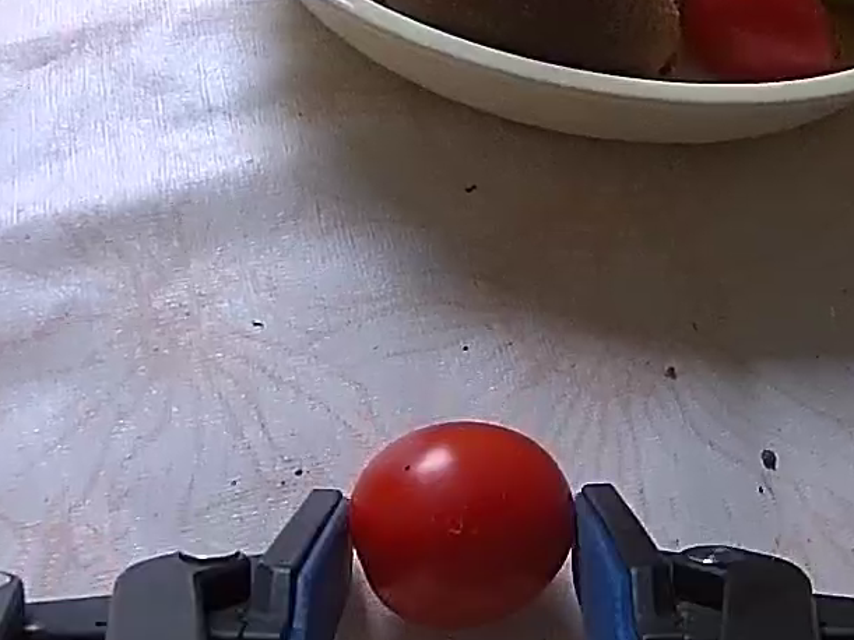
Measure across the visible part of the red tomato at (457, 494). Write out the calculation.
Actual size ≈ 2.9 cm
Endpoints: (447, 422), (476, 624)
Apparent size = √((476 − 447)² + (624 − 422)²) = 204 px
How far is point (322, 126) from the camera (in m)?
0.219
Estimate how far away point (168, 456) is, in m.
0.172
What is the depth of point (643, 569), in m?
0.108
